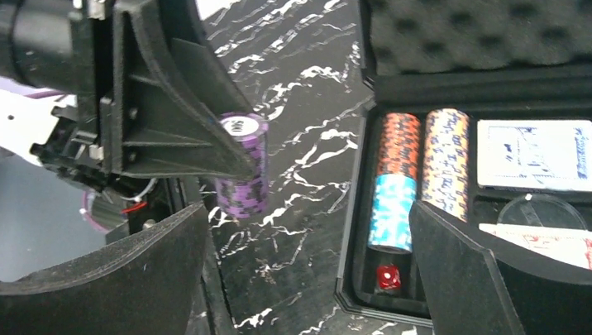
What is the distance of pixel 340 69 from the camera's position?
0.472 meters

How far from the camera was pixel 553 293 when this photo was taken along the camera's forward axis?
0.058 m

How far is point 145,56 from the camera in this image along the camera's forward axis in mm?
171

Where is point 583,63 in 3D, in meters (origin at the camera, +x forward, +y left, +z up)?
(0.297, -0.253, 0.092)

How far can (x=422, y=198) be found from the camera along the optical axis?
0.323 meters

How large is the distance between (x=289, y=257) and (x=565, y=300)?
0.349m

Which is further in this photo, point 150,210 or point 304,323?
point 150,210

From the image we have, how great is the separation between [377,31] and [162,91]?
238 mm

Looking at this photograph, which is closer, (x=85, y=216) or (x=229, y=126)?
(x=229, y=126)

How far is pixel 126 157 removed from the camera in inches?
8.20

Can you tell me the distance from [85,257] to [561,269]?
4.32 inches

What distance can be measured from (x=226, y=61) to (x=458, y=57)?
0.361 meters

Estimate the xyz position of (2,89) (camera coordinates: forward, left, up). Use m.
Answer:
(0.391, 0.310, 0.082)

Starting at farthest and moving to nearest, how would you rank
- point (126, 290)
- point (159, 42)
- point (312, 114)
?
point (312, 114), point (159, 42), point (126, 290)

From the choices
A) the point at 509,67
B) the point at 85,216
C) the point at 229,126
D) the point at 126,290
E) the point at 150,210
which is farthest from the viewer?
the point at 85,216

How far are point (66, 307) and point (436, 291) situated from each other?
10.1cm

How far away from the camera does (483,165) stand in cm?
31.9

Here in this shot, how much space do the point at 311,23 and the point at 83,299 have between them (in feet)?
1.716

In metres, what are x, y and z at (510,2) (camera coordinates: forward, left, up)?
(0.300, -0.189, 0.145)

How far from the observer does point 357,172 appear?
344 mm

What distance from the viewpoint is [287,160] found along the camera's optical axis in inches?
17.54

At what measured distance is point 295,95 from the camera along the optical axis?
485 millimetres
